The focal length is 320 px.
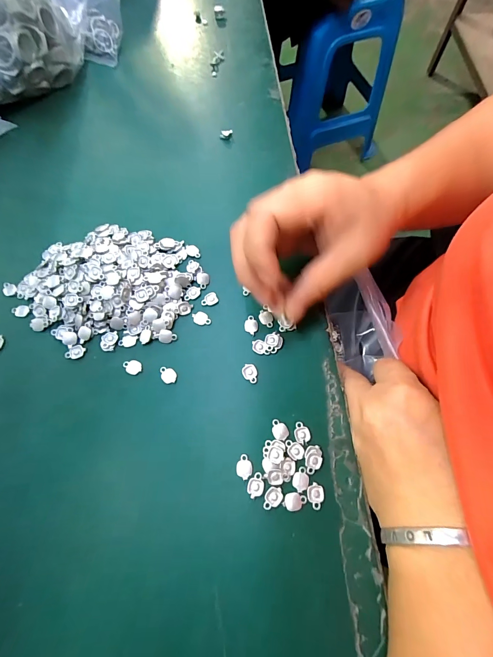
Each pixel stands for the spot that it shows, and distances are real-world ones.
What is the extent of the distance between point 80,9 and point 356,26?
32.92 inches

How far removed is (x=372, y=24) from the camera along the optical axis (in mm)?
871

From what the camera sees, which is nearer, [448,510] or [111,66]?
[448,510]

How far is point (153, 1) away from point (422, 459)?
588mm

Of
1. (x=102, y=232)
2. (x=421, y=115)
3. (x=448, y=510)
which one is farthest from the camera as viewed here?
(x=421, y=115)

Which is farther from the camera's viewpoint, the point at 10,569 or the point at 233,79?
the point at 233,79

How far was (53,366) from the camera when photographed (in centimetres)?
22.7

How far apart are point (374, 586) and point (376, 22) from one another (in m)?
1.242

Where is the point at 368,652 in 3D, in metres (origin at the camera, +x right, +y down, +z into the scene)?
(0.063, 0.168, 0.165)

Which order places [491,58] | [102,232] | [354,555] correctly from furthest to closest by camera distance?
[491,58] → [102,232] → [354,555]

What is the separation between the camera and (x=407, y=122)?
4.451 ft

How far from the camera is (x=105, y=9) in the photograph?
1.137 ft

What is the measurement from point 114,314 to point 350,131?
120.5cm

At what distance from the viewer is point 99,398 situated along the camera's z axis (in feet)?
0.715

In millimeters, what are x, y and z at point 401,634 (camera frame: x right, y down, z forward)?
(72, 142, 148)

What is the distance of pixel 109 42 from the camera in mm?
354

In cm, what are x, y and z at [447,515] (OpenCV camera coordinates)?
(9.6, 8.9, 15.2)

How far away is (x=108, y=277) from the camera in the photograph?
23.5 cm

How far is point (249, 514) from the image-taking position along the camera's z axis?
18.9cm

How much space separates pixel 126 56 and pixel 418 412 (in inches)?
18.67

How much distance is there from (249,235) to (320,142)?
1156mm

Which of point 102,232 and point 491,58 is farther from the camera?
point 491,58

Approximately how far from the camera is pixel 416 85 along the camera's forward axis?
141.0 centimetres
